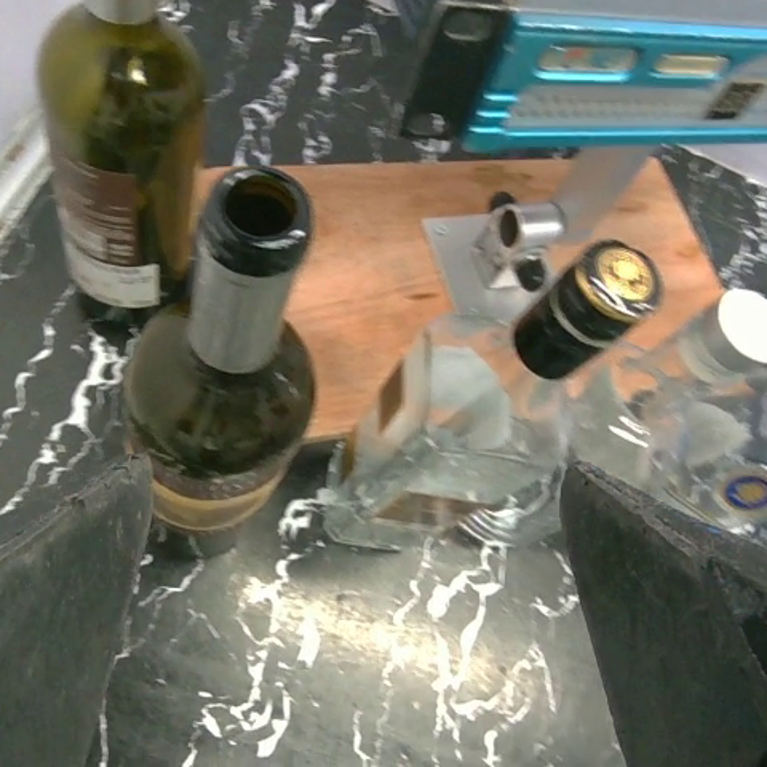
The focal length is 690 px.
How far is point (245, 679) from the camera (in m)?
0.394
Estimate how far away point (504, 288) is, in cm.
53.6
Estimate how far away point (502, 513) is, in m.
0.463
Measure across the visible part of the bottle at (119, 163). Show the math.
Real span ≈ 6.7 cm
Endpoints: (53, 163), (198, 163)
Apparent span = 198 - 53 = 145 px
